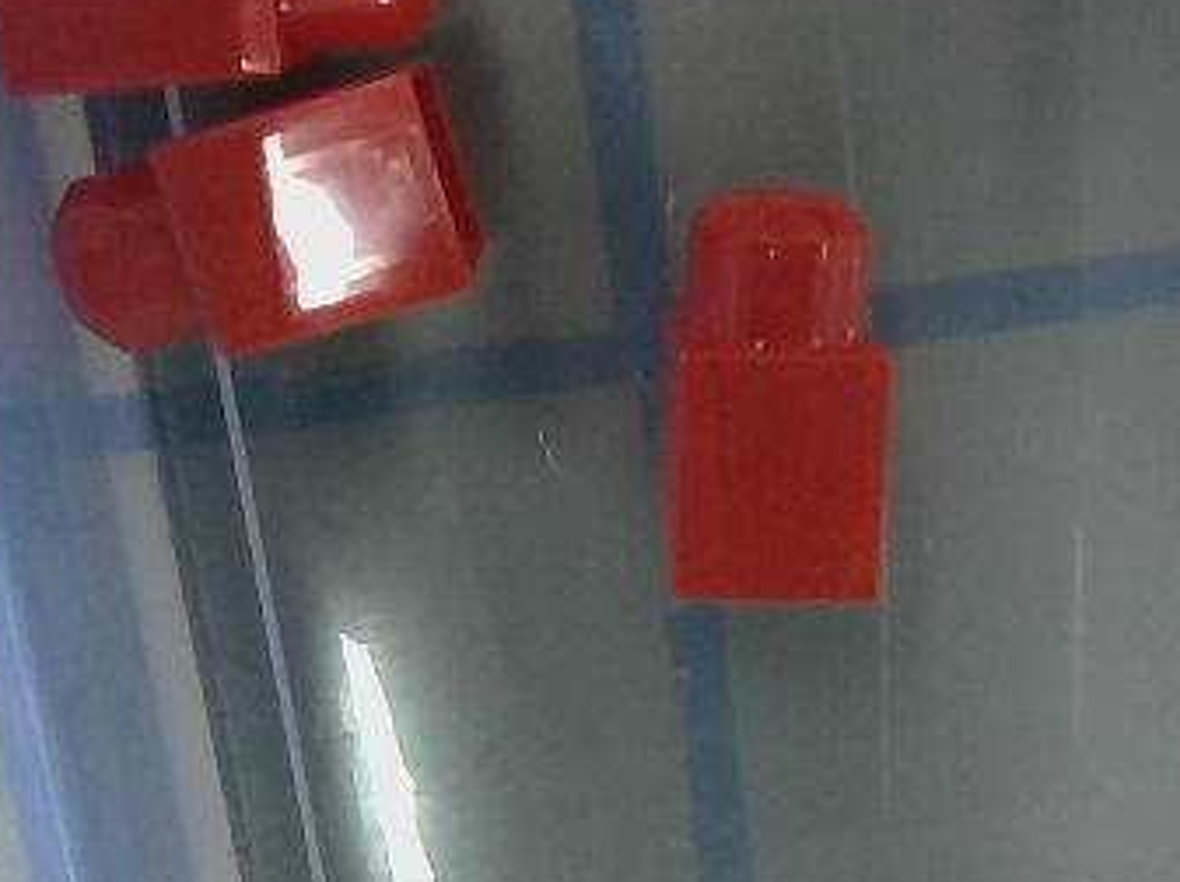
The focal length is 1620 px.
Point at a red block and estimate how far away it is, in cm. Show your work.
Pixel: (779, 432)
Opposite edges: (780, 190), (780, 600)
Size in pixels = 600 - 190 = 410 px
True size ≈ 5.9 cm
Distance from the camera = focal length · true size / size in pixels = 1620 · 5.9 / 410 = 23.3 cm
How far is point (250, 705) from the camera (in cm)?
27.9
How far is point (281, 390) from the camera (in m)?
0.265
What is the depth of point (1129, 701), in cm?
28.5
